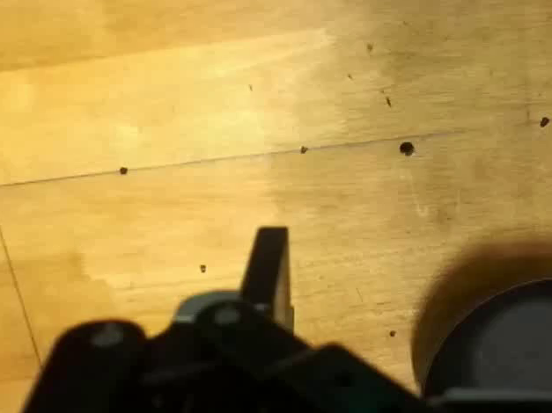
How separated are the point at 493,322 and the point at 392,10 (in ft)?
0.685

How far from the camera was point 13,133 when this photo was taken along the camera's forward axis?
45.2 cm

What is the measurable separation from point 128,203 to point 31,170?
6.8 cm

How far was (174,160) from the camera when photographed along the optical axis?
43.6 cm

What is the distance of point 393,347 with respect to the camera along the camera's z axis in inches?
17.17

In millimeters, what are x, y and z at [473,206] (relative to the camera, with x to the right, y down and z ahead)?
(128, 0, 407)

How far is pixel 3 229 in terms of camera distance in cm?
46.8

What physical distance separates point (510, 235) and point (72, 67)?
11.91 inches

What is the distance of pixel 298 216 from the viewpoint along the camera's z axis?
42.9 cm

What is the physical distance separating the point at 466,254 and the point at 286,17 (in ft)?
0.624

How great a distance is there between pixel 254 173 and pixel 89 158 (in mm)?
111

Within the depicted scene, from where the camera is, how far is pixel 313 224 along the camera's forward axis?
42.8cm

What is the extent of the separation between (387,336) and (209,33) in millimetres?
231

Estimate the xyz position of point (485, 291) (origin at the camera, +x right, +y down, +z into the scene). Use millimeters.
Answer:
(140, 57, 418)

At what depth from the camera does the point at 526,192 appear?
39.9 cm

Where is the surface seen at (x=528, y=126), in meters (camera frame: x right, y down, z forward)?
(0.158, -0.050, 0.390)

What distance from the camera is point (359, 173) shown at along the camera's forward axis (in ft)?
1.364

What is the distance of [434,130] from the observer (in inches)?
15.80
